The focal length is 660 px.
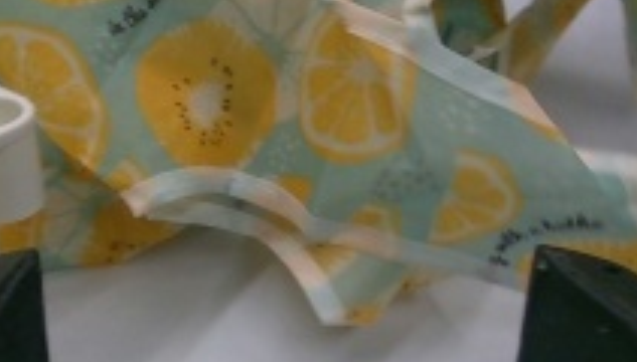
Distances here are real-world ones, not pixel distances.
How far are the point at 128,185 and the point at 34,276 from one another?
0.300 ft

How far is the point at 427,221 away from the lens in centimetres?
18.1

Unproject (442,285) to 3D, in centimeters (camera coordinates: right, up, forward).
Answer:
(4.2, -3.6, 23.3)

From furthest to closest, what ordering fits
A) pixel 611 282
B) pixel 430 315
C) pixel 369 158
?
pixel 430 315
pixel 369 158
pixel 611 282

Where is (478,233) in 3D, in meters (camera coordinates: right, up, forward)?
(0.041, -0.014, 0.178)

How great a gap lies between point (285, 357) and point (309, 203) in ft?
0.157

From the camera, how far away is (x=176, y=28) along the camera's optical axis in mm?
182

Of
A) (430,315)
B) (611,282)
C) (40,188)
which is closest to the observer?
(611,282)

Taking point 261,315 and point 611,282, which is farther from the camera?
point 261,315

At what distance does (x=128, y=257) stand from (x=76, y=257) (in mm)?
18

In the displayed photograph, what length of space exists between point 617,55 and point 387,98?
294 mm

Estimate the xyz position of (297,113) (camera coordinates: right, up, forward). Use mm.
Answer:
(-7, 19, 187)

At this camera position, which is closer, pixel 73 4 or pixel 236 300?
pixel 73 4

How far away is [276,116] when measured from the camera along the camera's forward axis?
0.626ft

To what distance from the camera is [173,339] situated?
19.3cm

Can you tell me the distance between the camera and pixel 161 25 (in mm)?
181

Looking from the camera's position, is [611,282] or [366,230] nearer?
[611,282]

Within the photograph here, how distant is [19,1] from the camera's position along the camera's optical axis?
0.169 metres

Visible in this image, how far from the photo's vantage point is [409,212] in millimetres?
181

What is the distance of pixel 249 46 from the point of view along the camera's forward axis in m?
0.187

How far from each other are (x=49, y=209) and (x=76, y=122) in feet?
0.120

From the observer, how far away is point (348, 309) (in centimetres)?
18.8

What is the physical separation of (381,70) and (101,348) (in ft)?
0.369
